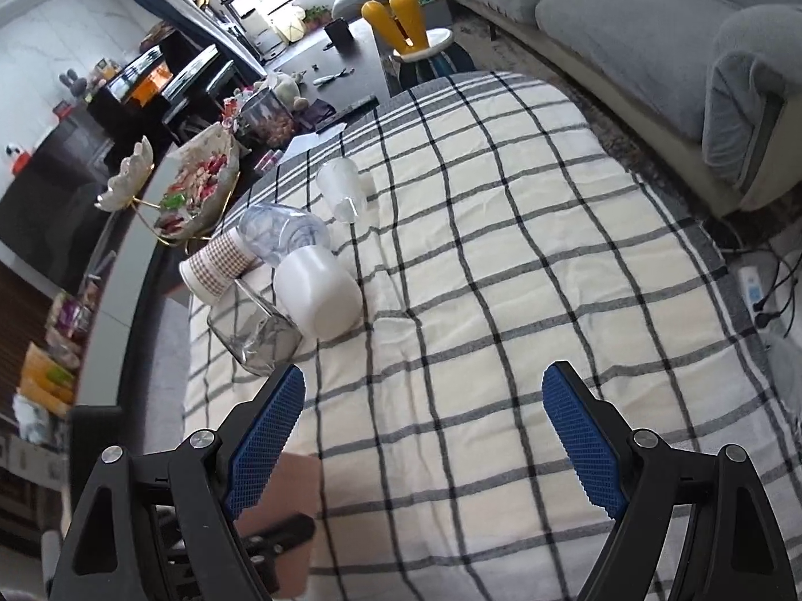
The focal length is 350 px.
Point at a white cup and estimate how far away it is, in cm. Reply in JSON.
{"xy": [314, 288], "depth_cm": 28.9}
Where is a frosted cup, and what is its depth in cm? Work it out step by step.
Pixel: (336, 179)
Opposite edges: (325, 200), (359, 181)
Size in pixels = sqrt((359 - 325)^2 + (200 - 181)^2) = 39 px
True size ≈ 4.3 cm
Depth = focal length * true size / size in pixels = 350 * 4.3 / 39 = 38.6 cm
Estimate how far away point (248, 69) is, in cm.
262.5
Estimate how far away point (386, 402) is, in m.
0.271
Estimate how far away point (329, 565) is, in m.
0.208
